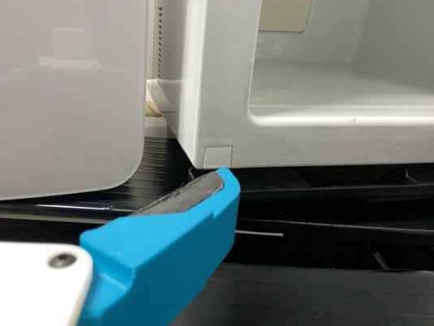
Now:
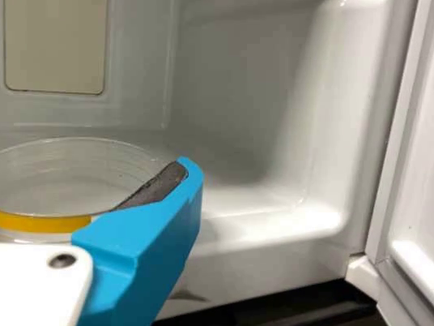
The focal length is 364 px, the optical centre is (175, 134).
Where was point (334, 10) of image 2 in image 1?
out of view
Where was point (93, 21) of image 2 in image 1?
out of view
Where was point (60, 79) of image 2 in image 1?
[273, 20]
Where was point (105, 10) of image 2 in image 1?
out of view
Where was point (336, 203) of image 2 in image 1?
out of view
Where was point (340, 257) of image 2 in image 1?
out of view
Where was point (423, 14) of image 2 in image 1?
out of view
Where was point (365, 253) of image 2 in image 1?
out of view
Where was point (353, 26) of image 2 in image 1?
out of view
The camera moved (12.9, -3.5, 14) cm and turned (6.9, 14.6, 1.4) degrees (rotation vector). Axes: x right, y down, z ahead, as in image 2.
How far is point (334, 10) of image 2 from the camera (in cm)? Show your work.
Same point in image 1: out of view, so can't triangulate
Estimated depth ≈ 22.5 cm
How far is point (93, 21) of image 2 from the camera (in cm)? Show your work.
Same point in image 1: out of view, so can't triangulate
Estimated depth ≈ 41.4 cm
